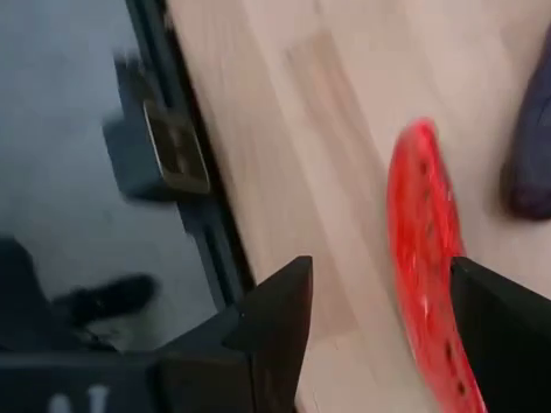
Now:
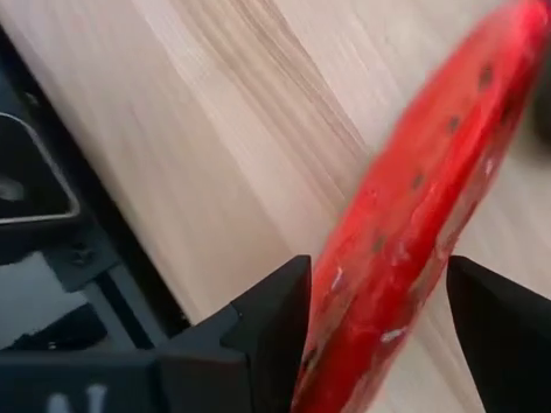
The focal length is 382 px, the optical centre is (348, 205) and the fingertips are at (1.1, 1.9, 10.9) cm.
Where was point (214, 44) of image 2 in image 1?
[309, 105]
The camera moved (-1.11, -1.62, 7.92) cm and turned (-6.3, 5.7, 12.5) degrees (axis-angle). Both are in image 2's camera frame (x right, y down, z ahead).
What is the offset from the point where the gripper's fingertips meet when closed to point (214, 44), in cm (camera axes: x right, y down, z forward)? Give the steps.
Same point in image 1: (309, 105)
Lens distortion: small
With the camera's turn undone = (309, 105) rotated by (6.3, -5.7, -12.5) degrees = (242, 72)
Shift in x = 242 − 214 = 28 px
Pixels from centre = 242 − 348 = -106 px
Depth = (focal length × move right − pixels from centre × move ahead) / shift = (382 × (-1.11) − (-106) × 7.92) / 28 = (-424.02 − (-839.52)) / 28 = 415.5 / 28 = 14.8 cm
Right of the camera = (x − centre x) × depth / focal length = (214 − 348) × 14.8 / 382 = -5.2 cm
Down from the camera = (y − centre y) × depth / focal length = (44 − 205) × 14.8 / 382 = -6.2 cm
Offset = (right, down, depth) − fingertips = (-5.2, -6.2, 14.8) − (1.1, 1.9, 10.9) = (-6.3, -8.1, 3.9) cm
Between the fingers? no
